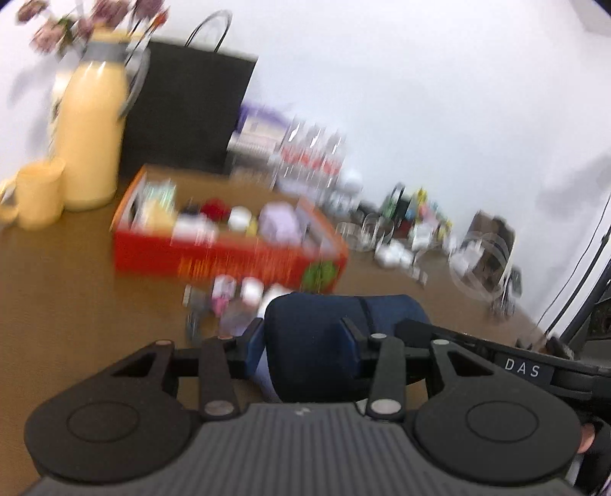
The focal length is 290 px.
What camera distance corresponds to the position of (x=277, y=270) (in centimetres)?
37.9

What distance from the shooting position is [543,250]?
3.812 ft

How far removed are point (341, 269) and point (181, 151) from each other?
423 mm

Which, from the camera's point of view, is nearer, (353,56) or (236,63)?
(236,63)

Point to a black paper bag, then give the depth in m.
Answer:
[191,111], 0.509 m

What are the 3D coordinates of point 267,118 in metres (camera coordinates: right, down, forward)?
(-0.078, -0.284, 0.541)

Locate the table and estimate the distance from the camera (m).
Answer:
(76,305), 0.236 m

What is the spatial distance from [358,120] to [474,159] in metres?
0.556

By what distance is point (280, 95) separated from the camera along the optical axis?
63.8 cm

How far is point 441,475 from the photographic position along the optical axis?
36 mm

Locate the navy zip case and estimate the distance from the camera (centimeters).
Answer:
[325, 343], 15.1 centimeters

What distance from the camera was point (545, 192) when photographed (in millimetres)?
1142

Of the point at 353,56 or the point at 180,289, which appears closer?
the point at 180,289

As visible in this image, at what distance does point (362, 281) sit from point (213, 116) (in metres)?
0.453

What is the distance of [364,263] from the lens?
586 mm

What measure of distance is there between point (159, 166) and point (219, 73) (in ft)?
0.783

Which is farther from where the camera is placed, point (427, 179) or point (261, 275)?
point (427, 179)

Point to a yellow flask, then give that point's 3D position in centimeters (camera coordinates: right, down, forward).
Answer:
(92, 141), at (-34.5, -18.4, 34.1)

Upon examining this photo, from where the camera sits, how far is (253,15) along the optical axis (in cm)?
49.7

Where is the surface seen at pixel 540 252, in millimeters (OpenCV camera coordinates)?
(1305, -14, 1179)

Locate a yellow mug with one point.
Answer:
[33, 198]

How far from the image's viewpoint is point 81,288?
25.8 centimetres
